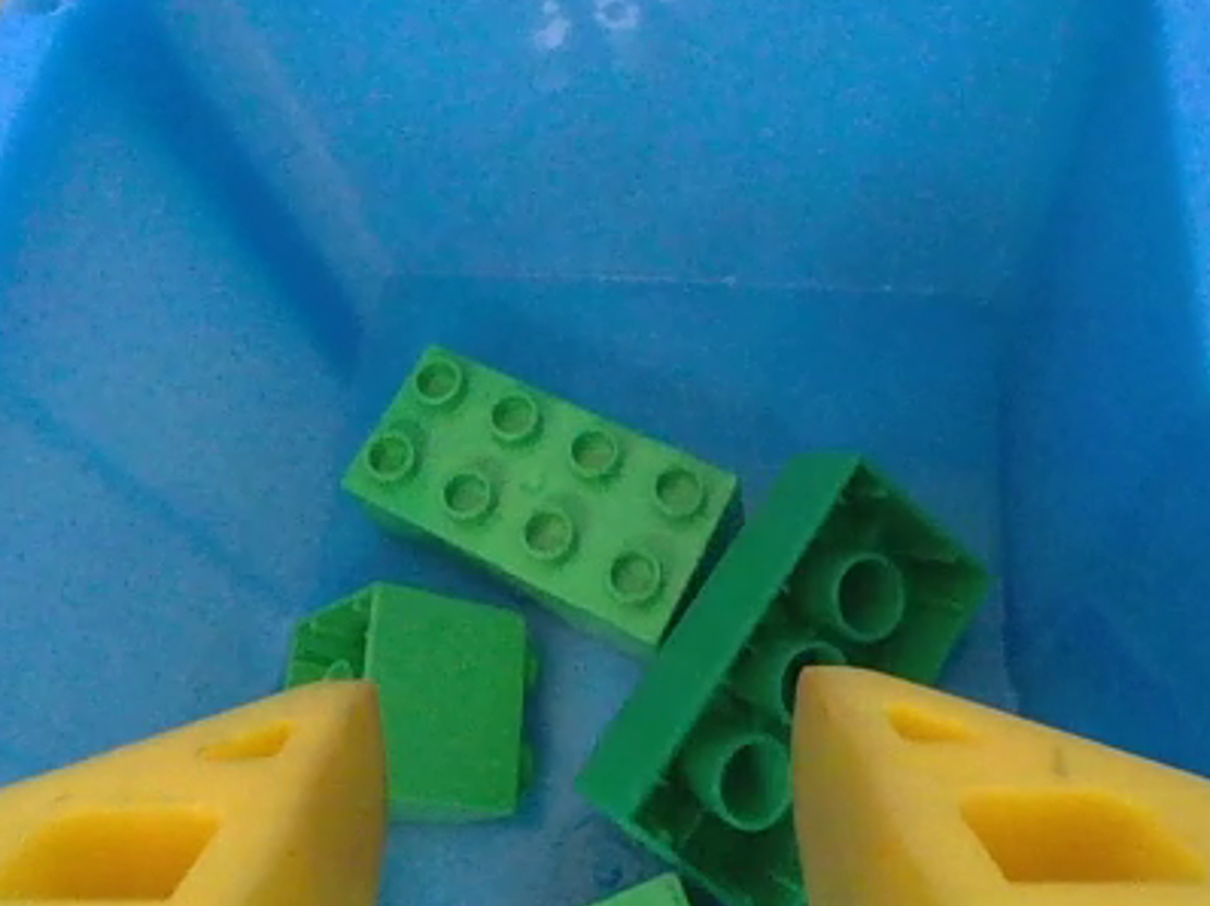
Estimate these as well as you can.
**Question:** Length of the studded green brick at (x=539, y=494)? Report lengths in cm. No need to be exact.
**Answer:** 6 cm.

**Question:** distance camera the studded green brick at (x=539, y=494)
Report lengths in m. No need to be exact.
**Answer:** 0.20 m.

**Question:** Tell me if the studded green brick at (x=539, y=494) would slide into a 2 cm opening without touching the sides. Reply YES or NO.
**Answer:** NO.

